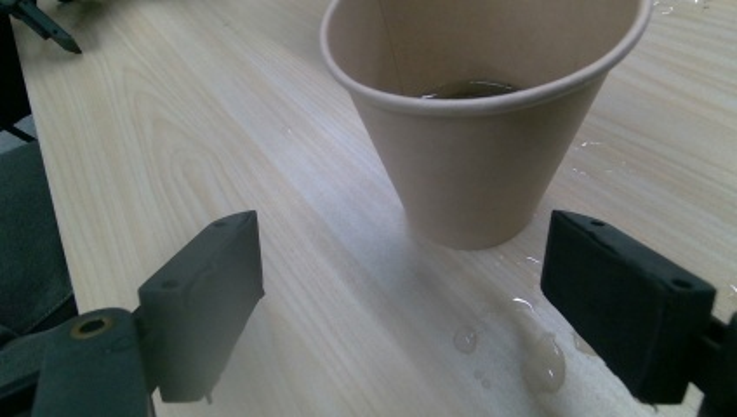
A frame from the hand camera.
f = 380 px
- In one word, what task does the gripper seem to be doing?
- Grasping
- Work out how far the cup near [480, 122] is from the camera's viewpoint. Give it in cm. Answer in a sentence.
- From the viewpoint of this photo, the cup near [480, 122] is 7.6 cm away.
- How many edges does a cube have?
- A cube has twelve edges.
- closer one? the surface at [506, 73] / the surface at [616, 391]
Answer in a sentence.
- Looking at the surface at [506, 73] and the surface at [616, 391], the camera sits closer to the surface at [616, 391].
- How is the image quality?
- Slightly soft and grainy
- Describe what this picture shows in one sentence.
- A brown paper cup with some liquid in it stands on a light wooden table with scattered water drops, in front of the two dark jaws of an open gripper.
